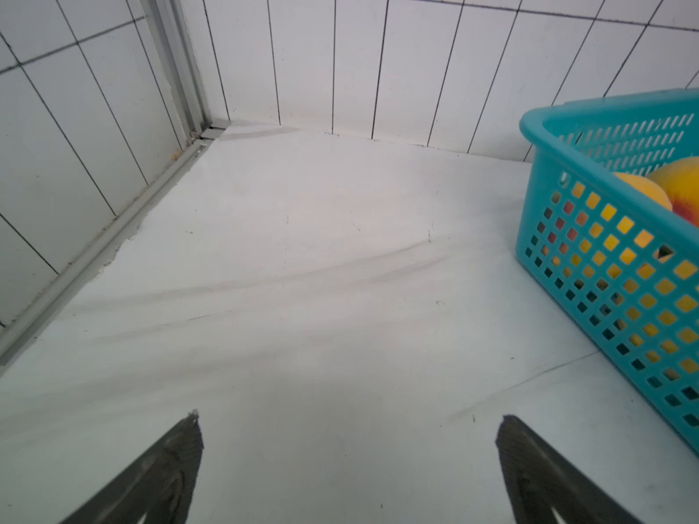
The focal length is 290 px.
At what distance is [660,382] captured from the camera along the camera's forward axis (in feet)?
0.594

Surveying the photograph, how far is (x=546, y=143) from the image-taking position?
0.193 meters

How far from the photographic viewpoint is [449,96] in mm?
369

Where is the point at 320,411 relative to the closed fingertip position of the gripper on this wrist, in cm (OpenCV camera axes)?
(-1.3, 2.9, 7.1)

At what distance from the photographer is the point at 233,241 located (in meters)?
0.246

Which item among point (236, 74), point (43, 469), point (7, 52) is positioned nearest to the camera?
point (43, 469)

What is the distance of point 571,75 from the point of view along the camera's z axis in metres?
0.337

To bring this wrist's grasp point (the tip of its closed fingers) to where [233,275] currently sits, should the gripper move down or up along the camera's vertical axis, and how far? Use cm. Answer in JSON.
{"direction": "up", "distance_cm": 4.1}

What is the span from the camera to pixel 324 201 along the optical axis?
29.2 cm

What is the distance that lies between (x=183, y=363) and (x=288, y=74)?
0.357m

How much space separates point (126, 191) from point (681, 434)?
508 mm

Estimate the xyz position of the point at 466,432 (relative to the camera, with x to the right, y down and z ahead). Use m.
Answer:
(0.065, 0.089, 0.166)

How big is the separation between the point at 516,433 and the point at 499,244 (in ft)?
0.698

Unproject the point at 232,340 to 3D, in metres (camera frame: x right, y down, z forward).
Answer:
(-0.076, 0.048, 0.188)

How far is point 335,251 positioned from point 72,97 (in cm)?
29.0

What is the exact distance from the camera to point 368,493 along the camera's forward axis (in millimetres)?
145

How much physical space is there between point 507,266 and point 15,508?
0.327 metres

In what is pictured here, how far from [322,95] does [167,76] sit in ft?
0.673

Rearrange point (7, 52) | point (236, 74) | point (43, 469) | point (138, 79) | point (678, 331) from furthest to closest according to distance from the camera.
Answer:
point (236, 74), point (138, 79), point (7, 52), point (678, 331), point (43, 469)

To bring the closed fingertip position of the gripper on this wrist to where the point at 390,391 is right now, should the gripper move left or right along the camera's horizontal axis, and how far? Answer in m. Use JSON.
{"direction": "right", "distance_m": 0.028}

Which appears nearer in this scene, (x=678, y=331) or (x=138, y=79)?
(x=678, y=331)

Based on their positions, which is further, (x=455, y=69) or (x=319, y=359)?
(x=455, y=69)

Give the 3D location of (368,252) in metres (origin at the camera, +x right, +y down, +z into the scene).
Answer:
(0.016, -0.008, 0.250)

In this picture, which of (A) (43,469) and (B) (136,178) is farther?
(B) (136,178)

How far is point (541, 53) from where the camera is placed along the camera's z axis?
1.080 ft

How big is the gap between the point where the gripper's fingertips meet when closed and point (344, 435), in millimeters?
75

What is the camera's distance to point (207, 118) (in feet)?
1.427
